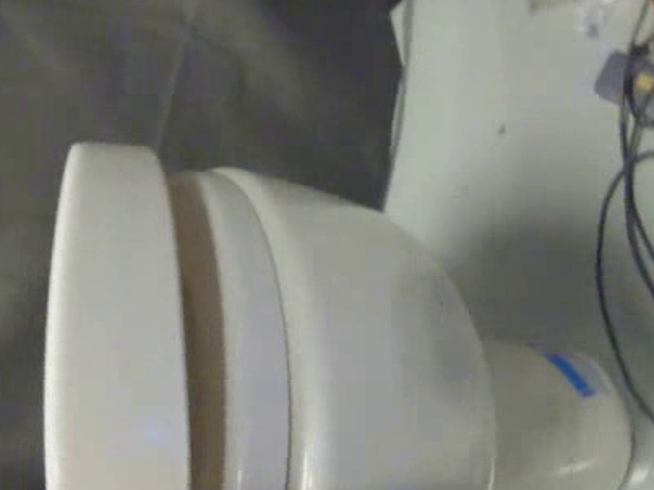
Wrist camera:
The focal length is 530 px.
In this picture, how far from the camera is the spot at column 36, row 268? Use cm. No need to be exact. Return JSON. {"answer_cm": 60}
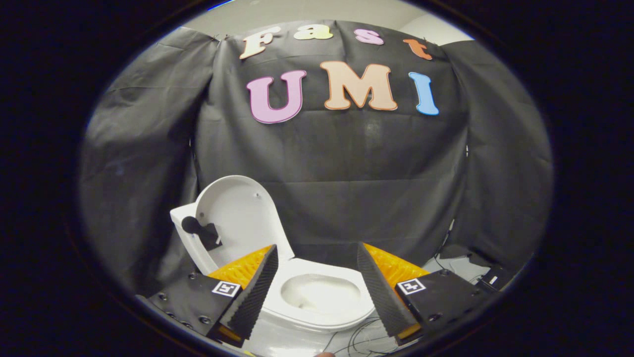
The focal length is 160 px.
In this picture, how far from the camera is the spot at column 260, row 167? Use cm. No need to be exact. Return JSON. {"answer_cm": 72}
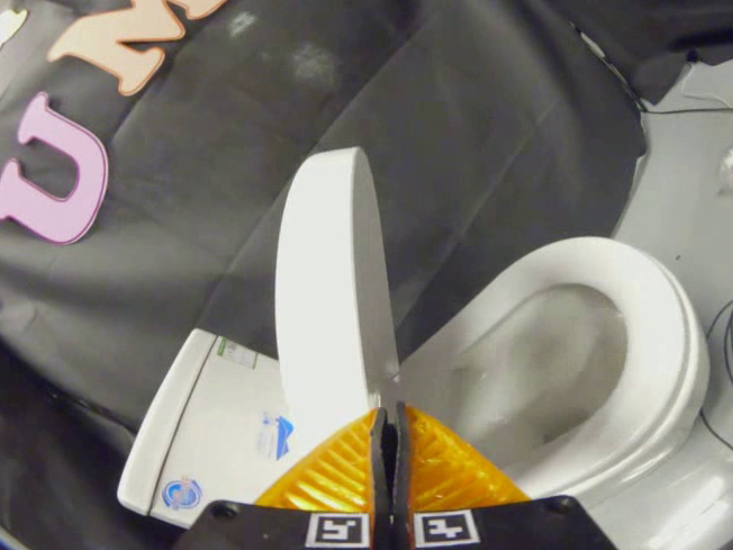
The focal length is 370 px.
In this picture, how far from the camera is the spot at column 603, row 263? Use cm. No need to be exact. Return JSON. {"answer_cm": 30}
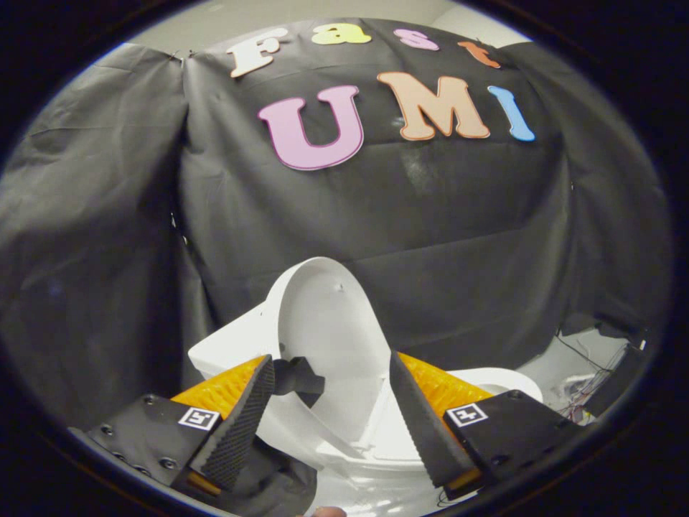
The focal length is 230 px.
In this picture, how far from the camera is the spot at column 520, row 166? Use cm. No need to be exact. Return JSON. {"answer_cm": 60}
